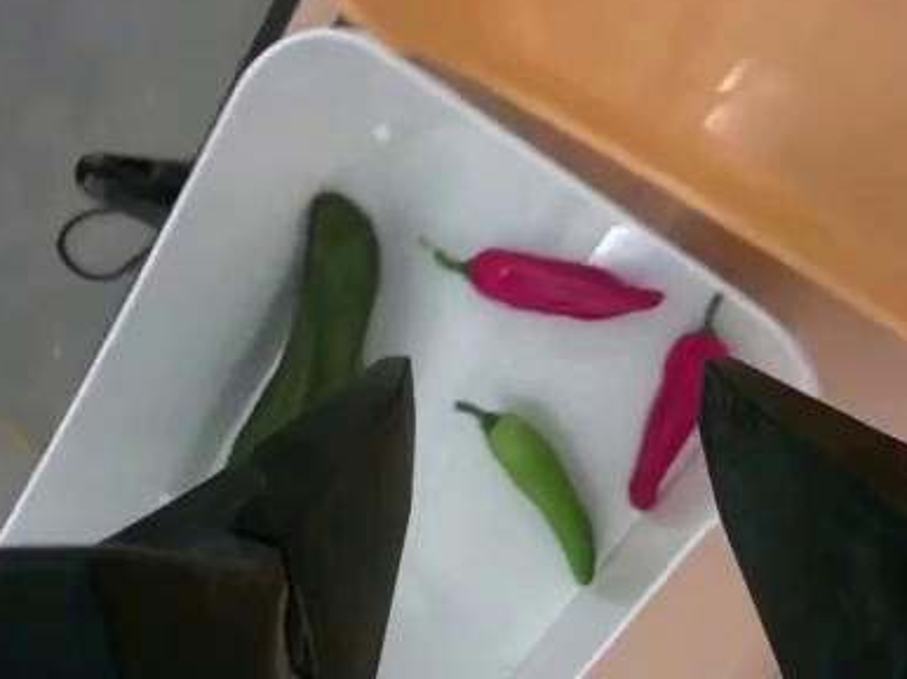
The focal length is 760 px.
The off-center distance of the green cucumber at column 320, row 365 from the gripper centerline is 5.8 cm left.
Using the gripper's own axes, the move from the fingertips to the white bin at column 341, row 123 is 4.9 cm left, 2.2 cm up and 10.4 cm forward.
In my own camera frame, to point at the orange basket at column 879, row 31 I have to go up.
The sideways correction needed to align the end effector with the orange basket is 9.1 cm right.
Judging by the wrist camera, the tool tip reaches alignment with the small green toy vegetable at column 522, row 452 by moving down.
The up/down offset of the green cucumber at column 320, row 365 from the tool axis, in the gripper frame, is 4.6 cm down.
